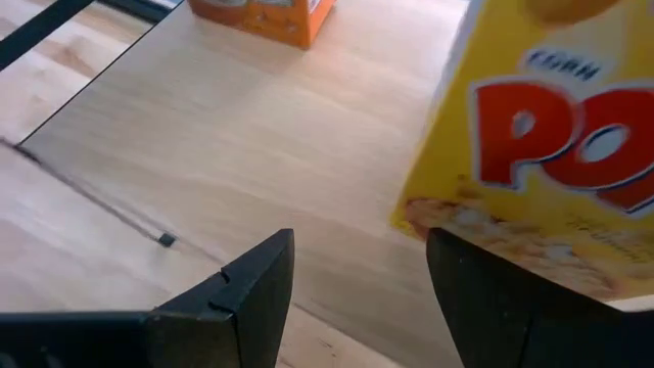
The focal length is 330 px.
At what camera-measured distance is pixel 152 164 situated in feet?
0.468

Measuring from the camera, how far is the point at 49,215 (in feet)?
0.933

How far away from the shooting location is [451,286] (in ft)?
0.285

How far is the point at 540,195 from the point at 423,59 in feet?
0.392

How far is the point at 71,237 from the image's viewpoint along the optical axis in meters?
0.276

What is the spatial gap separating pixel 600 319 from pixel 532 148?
3.2cm

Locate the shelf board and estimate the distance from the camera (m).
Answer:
[255, 133], 0.151 m

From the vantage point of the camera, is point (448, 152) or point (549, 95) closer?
point (549, 95)

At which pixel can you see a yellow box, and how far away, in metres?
(541,153), 0.064 metres

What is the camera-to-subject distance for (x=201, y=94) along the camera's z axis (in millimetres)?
160

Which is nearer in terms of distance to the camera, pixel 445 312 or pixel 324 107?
pixel 445 312

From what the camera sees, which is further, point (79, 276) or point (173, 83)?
point (79, 276)

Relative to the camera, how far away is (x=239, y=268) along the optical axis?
0.076 m

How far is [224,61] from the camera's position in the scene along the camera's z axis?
0.557 feet

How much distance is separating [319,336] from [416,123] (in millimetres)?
178

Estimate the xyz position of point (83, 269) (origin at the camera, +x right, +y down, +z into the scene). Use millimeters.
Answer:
(-202, 69, 265)

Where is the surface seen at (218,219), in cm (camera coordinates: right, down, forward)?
(-4.6, 1.4, 13.2)

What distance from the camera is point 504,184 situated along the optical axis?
7.7cm

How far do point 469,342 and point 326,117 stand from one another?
110mm
